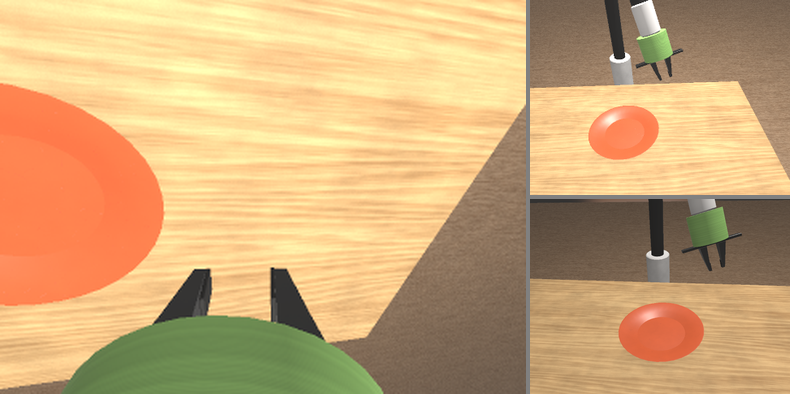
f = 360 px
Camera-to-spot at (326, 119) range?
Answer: about 10.7 inches
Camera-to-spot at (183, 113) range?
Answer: about 9.4 inches
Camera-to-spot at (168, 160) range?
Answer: about 10.3 inches
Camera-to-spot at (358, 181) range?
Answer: about 12.9 inches
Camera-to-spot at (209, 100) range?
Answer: about 9.3 inches
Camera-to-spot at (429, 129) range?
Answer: about 12.0 inches
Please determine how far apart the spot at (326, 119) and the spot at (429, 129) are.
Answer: about 3.9 inches
